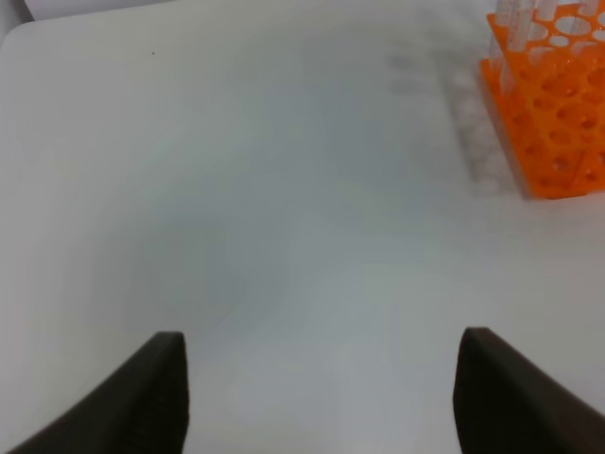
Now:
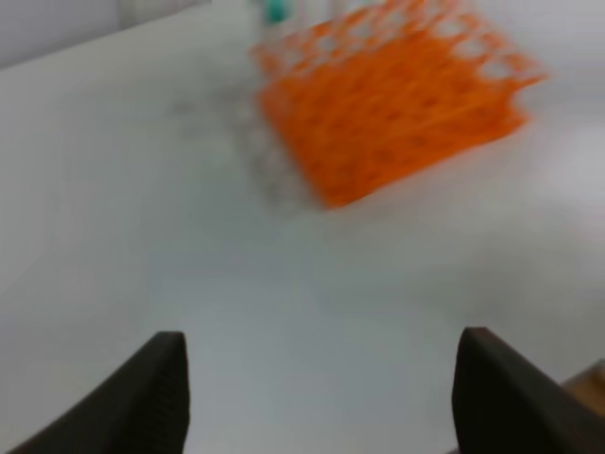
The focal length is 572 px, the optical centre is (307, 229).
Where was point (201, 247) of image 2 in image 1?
[391, 206]
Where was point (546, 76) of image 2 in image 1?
out of view
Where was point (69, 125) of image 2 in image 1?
[292, 61]
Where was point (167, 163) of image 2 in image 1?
[375, 115]
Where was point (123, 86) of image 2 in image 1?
[349, 31]
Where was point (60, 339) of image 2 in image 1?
[246, 258]
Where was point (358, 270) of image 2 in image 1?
[554, 273]
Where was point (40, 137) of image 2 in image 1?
[264, 68]
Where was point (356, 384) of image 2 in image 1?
hidden
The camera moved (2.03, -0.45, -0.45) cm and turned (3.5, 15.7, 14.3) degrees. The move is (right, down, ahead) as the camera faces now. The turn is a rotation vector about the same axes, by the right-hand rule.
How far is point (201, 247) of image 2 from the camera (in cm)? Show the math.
In image 1: (391, 206)
Lens distortion: small
With the camera's turn undone = (391, 206) rotated by (-3.5, -15.7, -14.3) degrees = (231, 240)
Disparity in x = 231 - 201 = 30 px
Pixels from centre = 231 - 307 = -76 px
Depth = (focal length * move right - pixels from centre * move ahead) / disparity = (572 * 2.03 - (-76) * (-0.45)) / 30 = (1161.16 - 34.2) / 30 = 1126.96 / 30 = 37.6 cm
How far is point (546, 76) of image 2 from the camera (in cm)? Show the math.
In image 1: out of view, so can't triangulate
Depth by eye ≈ 52.3 cm
